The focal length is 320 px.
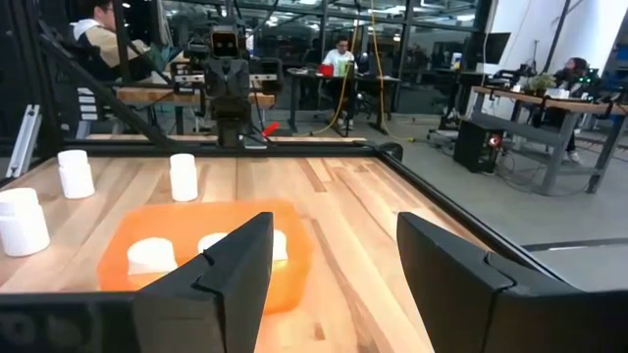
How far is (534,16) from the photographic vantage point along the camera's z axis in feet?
11.262

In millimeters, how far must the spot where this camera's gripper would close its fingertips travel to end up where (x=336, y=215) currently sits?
409

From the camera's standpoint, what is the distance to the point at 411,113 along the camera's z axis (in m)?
4.672

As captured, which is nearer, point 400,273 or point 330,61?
point 400,273

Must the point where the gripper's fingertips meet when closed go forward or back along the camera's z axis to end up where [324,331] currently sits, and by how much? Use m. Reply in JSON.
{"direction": "forward", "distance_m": 0.188}

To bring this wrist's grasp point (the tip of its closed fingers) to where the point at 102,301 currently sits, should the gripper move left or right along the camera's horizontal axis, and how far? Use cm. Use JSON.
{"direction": "left", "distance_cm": 3.4}

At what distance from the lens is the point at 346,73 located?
3563 millimetres

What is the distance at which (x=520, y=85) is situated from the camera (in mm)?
3274

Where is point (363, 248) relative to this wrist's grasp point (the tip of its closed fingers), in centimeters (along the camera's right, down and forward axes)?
(6.0, 8.0, 32.2)

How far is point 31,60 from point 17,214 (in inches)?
15.87

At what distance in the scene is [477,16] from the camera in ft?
12.804

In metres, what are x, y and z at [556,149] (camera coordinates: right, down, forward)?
(2.148, -0.231, 2.765)

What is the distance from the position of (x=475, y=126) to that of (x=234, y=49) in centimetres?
326.8

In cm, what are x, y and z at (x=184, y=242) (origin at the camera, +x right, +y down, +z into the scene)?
(-15.1, 8.0, 38.1)

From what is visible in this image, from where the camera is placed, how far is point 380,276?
377 millimetres

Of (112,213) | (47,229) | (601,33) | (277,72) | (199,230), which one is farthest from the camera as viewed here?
(601,33)

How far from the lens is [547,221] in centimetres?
248.9

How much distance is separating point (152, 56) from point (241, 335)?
6.510ft

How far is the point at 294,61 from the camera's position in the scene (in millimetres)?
3905

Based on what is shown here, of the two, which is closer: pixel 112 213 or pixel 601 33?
pixel 112 213

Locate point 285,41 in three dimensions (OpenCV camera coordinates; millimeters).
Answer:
(-315, -1611, 3824)

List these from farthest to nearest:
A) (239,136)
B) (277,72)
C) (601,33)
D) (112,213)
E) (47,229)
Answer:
(601,33) > (239,136) > (277,72) > (112,213) > (47,229)

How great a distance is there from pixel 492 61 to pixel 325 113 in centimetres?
200.5

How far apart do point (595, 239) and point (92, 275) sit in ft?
9.921

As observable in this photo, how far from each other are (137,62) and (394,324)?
6.154 ft

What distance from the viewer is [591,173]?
3.015 m

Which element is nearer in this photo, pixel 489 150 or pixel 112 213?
pixel 112 213
